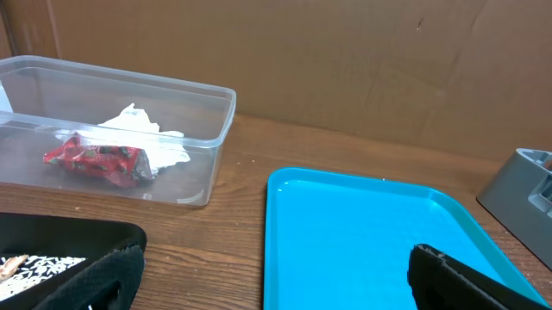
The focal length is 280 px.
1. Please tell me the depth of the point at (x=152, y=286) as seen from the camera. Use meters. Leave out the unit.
0.250
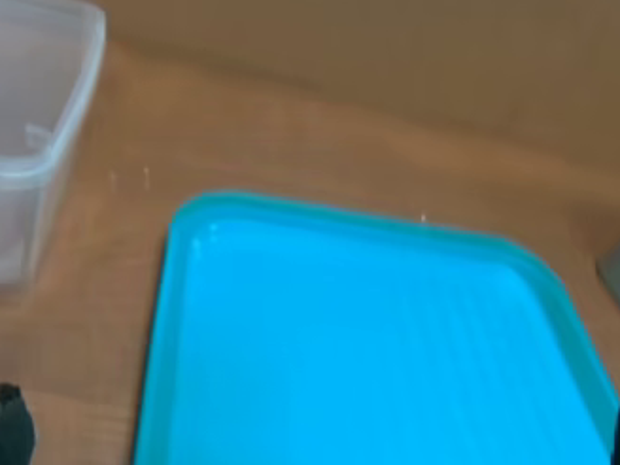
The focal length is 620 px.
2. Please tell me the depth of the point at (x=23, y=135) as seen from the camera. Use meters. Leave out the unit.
0.446
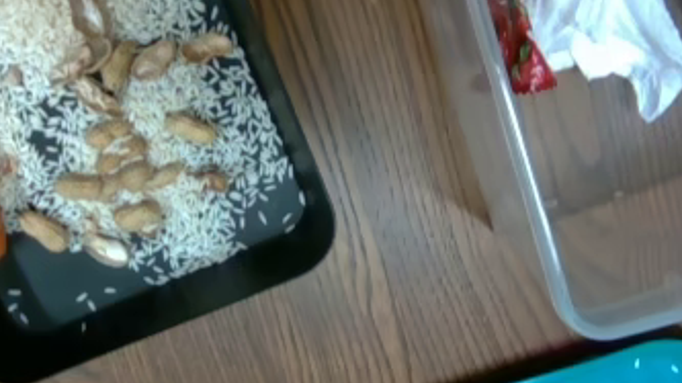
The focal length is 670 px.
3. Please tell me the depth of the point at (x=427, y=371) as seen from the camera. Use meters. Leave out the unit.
0.373
